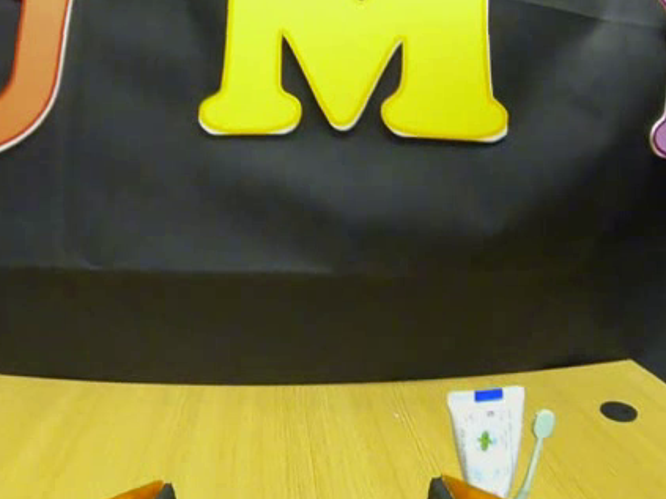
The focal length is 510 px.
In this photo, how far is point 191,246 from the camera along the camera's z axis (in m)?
0.575

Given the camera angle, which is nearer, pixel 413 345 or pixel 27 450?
pixel 27 450

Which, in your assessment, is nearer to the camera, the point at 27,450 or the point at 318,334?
the point at 27,450

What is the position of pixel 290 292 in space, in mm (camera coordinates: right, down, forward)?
(-51, 58, 607)

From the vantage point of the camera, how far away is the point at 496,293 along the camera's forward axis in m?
0.643

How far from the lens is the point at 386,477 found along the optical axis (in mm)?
454

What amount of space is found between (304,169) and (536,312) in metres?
0.386

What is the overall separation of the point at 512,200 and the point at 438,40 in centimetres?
24.4

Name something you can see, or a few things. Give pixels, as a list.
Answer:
- toothpaste [487,436]

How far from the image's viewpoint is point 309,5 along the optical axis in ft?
1.749

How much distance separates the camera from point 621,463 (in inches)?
17.63

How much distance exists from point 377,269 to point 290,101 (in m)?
0.251

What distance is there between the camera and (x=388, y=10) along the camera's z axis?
54.3 cm

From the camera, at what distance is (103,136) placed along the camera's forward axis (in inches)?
21.03

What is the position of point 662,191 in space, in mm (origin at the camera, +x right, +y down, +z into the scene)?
(485, -104, 626)

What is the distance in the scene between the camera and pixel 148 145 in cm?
54.6

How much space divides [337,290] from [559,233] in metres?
0.310
